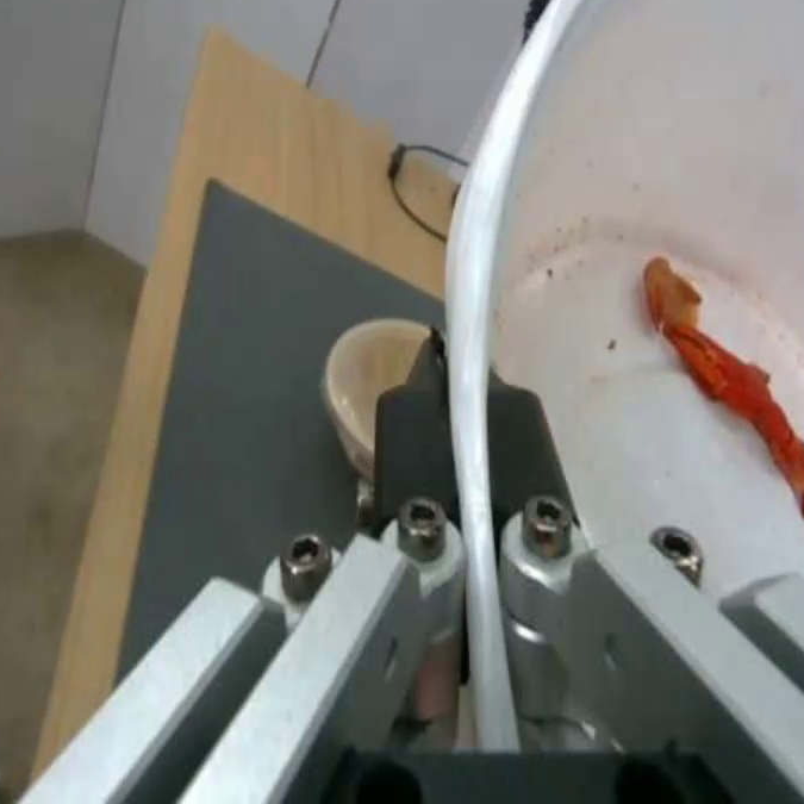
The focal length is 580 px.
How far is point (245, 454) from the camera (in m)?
0.535
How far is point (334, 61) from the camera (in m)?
1.316
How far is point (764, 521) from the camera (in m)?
0.195
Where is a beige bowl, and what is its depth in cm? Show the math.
Location: (372, 355)
Endpoints: (341, 441), (388, 319)
Apparent size = sqrt((388 - 341)^2 + (441 - 319)^2) = 131 px
Physical size ≈ 12.7 cm
Depth = focal length * physical size / apparent size = 580 * 12.7 / 131 = 56.2 cm
